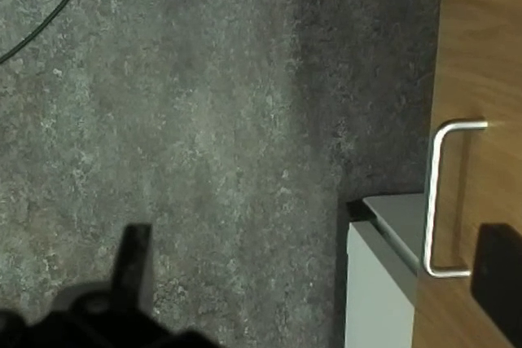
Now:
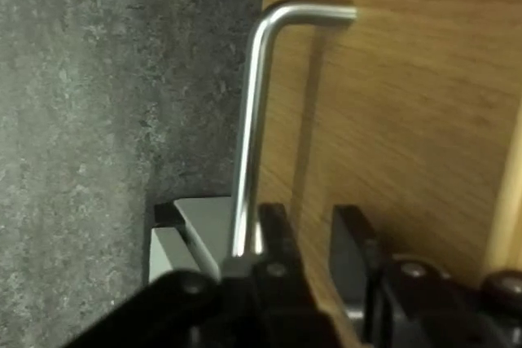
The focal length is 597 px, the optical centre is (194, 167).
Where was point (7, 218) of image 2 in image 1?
[227, 215]
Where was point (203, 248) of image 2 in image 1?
[396, 237]
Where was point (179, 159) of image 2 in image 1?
[366, 163]
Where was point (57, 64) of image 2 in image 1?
[264, 91]
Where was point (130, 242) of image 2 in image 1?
[325, 233]
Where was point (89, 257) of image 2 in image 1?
[292, 246]
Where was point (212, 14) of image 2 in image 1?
[393, 38]
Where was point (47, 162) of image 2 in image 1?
[257, 169]
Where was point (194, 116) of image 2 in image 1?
[379, 125]
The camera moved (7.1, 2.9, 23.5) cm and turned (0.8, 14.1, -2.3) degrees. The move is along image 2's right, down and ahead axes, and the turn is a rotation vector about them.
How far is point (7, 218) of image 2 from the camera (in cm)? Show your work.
Match in image 1: (227, 215)
Lens distortion: small
Corrected for the turn = (227, 215) rotated by (-0.8, -14.1, 2.3) degrees = (76, 223)
Shift in x = 76 − 7 = 69 px
Pixels from centre = 76 − 194 = -118 px
Depth = (focal length × move right − pixels from centre × move ahead) / shift = (597 × 7.1 − (-118) × 23.5) / 69 = (4238.7 − (-2773)) / 69 = 7011.7 / 69 = 101.6 cm
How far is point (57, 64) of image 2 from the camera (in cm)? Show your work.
Match in image 1: (264, 91)
Lens distortion: small
Corrected for the turn = (264, 91) rotated by (-0.8, -14.1, 2.3) degrees = (119, 99)
Shift in x = 119 − 57 = 62 px
Pixels from centre = 119 − 194 = -75 px
Depth = (focal length × move right − pixels from centre × move ahead) / shift = (597 × 7.1 − (-75) × 23.5) / 62 = (4238.7 − (-1762.5)) / 62 = 6001.2 / 62 = 96.8 cm
